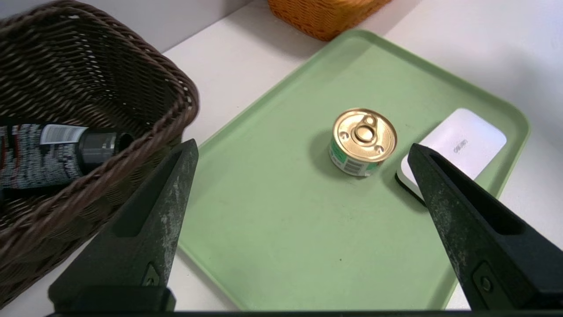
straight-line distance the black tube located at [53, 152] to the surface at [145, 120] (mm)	89
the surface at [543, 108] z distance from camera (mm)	365
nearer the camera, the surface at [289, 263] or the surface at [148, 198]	surface at [148, 198]
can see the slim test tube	False.
